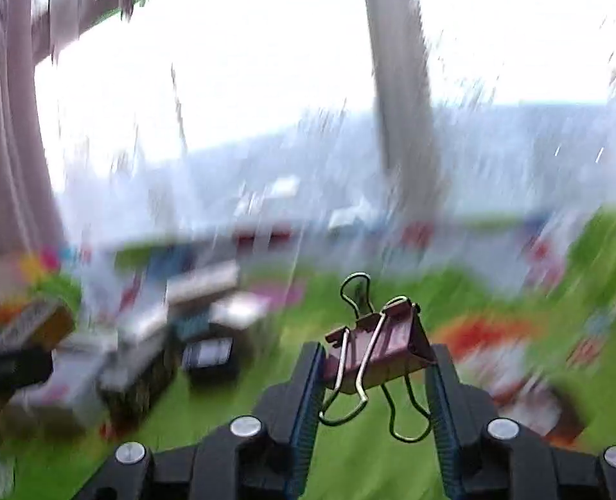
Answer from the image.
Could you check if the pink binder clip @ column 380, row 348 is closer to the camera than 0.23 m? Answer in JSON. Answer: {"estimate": true}
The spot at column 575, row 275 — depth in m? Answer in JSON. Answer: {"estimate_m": 0.330}
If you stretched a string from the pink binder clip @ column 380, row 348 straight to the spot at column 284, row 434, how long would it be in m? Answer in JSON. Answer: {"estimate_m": 0.044}
